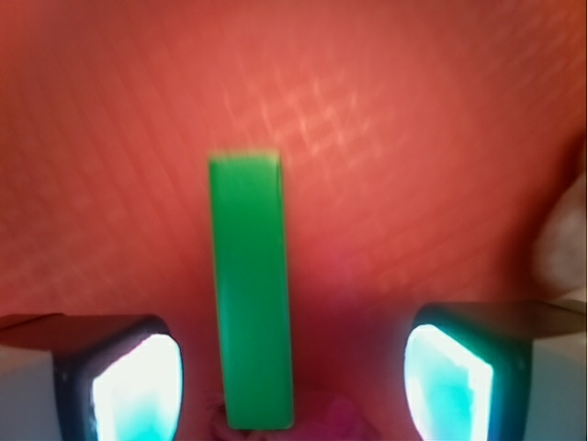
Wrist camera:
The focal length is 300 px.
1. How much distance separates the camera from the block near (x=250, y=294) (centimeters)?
7.8
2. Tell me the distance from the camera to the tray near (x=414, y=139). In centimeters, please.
9.4
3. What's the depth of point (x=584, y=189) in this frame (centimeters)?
8.0
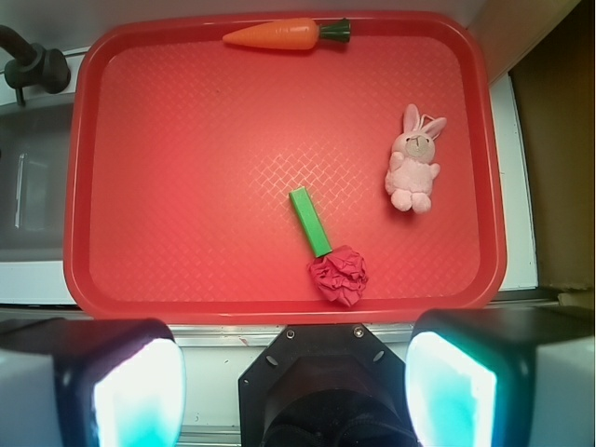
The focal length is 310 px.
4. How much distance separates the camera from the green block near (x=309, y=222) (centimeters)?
27.5
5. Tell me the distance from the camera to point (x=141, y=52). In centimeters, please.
32.9
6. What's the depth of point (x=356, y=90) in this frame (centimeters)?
30.9
